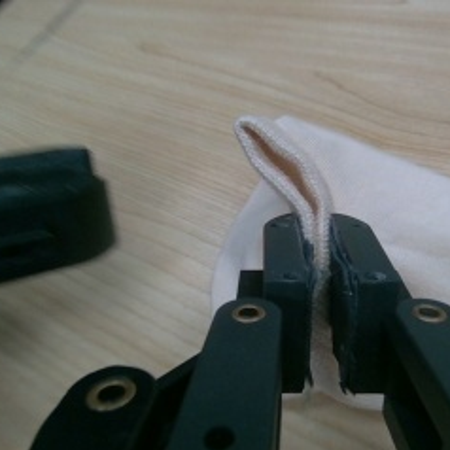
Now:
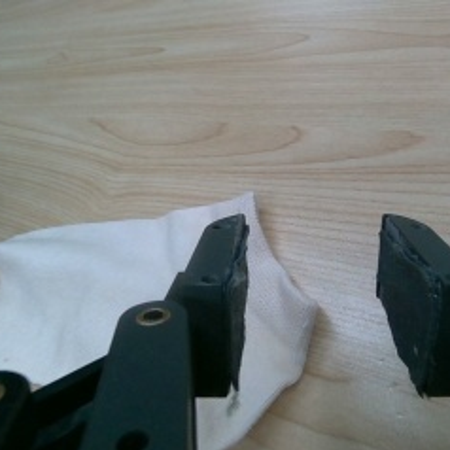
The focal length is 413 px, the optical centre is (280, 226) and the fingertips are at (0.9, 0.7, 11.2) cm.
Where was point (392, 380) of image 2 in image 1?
out of view
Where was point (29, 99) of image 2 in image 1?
[208, 34]
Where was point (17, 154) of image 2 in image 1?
[209, 99]
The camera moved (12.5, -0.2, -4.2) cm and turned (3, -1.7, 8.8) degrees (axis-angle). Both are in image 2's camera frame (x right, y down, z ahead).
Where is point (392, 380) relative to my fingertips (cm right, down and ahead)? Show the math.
Same point in image 1: out of view, so can't triangulate
Depth by eye ≈ 12.1 cm
Right of the camera = (x − centre x) × depth / focal length = (392 − 280) × 12.1 / 413 = 3.3 cm
Down from the camera = (y − centre y) × depth / focal length = (380 − 226) × 12.1 / 413 = 4.5 cm
From the fingertips = (right, down, depth) − fingertips = (3.3, 4.5, 12.1) − (0.9, 0.7, 11.2) = (2.4, 3.8, 0.9) cm
Between the fingers? no
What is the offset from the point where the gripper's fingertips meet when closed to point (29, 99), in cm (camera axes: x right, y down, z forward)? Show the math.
Same point in image 1: (208, 34)
Lens distortion: small
Corrected for the turn = (208, 34) rotated by (-3, 1.7, -8.8) degrees = (196, 72)
Shift in x = 196 − 29 = 167 px
Pixels from centre = 196 − 280 = -84 px
Depth = (focal length × move right − pixels from centre × move ahead) / shift = (413 × 12.5 − (-84) × (-4.2)) / 167 = (5162.5 − 352.8) / 167 = 4809.7 / 167 = 28.8 cm
Right of the camera ≈ -17.8 cm
Down from the camera ≈ -9.0 cm
From the fingertips = (right, down, depth) − fingertips = (-17.8, -9.0, 28.8) − (0.9, 0.7, 11.2) = (-18.7, -9.7, 17.6) cm
Between the fingers? no
